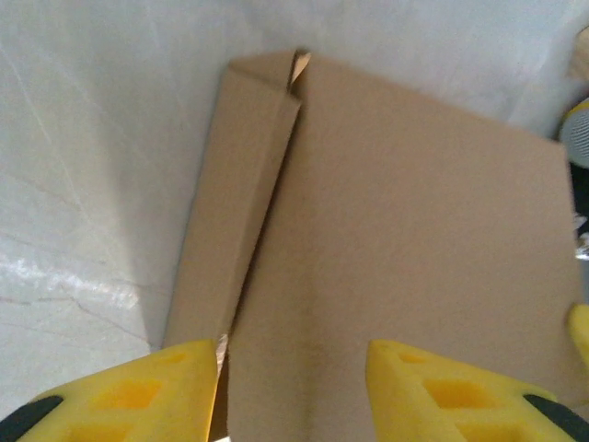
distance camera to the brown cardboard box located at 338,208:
4.2 in
